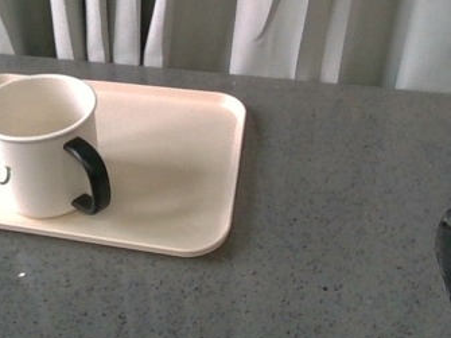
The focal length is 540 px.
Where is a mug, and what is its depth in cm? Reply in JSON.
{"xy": [34, 120], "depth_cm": 47.0}
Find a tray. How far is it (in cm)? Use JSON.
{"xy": [168, 140], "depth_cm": 52.8}
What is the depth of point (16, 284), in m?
0.387
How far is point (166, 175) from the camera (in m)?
0.485
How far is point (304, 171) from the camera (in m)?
0.489
